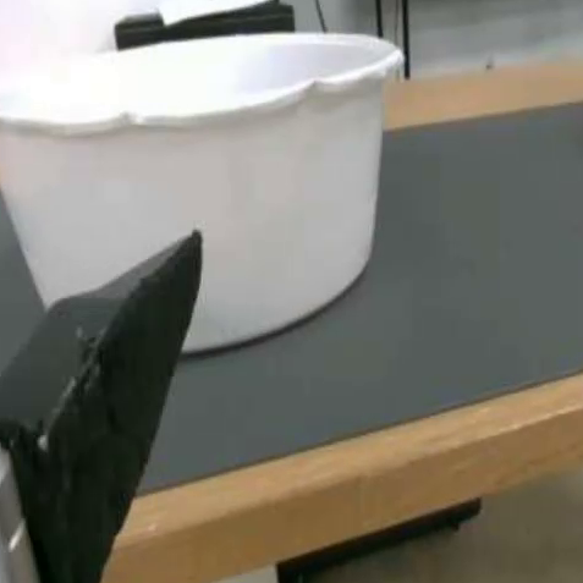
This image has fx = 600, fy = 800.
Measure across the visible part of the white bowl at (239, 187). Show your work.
Real size ≈ 18.8 cm
Edges: (13, 224), (378, 165)
Apparent size = √((378 − 13)² + (224 − 165)²) = 370 px
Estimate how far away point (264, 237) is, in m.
0.292
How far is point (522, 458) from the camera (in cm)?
27.0
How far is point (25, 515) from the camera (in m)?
0.080
